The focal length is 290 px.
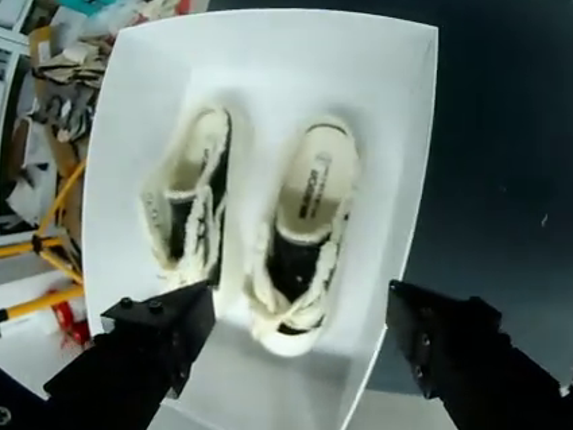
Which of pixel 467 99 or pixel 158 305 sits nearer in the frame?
pixel 158 305

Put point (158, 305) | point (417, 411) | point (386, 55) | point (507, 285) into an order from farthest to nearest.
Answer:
point (417, 411), point (507, 285), point (386, 55), point (158, 305)

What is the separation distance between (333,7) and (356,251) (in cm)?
29.8

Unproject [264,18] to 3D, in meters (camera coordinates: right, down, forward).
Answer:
(-0.018, -0.148, 0.178)

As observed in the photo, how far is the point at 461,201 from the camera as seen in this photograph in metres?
0.27

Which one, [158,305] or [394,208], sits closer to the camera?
[158,305]

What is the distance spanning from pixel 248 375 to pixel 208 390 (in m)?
0.06

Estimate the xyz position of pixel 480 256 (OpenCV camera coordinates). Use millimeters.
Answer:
(218, 53, 267)

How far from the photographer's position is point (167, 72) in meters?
0.30

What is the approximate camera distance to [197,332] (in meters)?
0.09

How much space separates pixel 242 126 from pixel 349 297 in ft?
0.76

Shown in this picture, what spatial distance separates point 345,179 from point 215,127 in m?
0.16

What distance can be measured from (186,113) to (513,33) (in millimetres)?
452

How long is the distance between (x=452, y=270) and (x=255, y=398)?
27.2 cm

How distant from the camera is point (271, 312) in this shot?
25.7 cm

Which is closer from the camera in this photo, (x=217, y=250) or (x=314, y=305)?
(x=314, y=305)

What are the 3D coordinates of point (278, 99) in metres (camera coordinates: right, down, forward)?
(-0.010, -0.135, 0.314)

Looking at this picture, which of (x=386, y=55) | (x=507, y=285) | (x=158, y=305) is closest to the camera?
(x=158, y=305)

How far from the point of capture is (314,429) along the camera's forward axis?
0.25 m

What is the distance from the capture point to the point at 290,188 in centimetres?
28.7

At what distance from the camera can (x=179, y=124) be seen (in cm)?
35.8

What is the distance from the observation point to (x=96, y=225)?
264 millimetres

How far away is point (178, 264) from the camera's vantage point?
282 millimetres
